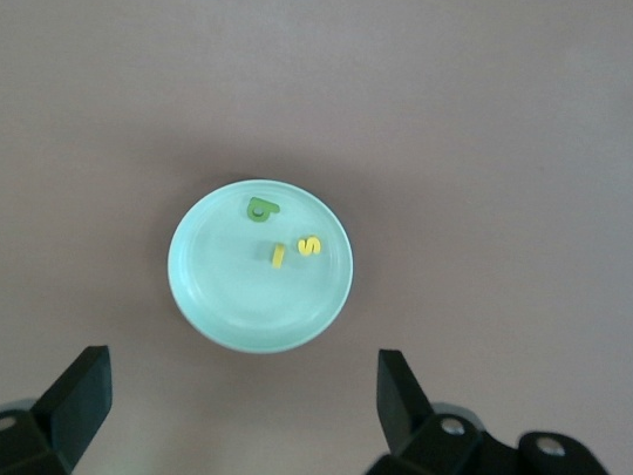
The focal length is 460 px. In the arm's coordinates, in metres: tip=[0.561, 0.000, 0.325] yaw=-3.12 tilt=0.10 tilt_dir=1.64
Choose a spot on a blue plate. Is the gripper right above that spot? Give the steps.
Blue plate: pixel (253, 305)
Where the gripper would land: (263, 188)
Offset right in the image: about -0.013 m
Offset up in the image: about -0.138 m
Image right, in the arm's axes = (cos(yaw), sin(yaw)) = (cos(-3.12), sin(-3.12)) = (-1.000, -0.022)
Image up, in the arm's axes = (-sin(yaw), cos(yaw)) = (0.022, -1.000)
Move = offset right * image right + offset up * image up = -0.013 * (-1.000, -0.022) + (-0.138) * (0.022, -1.000) = (0.010, 0.138) m
Goal = tip + move = (0.561, 0.000) + (0.010, 0.138) = (0.571, 0.138) m
Distance to move = sqrt(0.010^2 + 0.138^2) = 0.138 m
Lined up (within 0.02 m)? 0.138 >= 0.02, so no
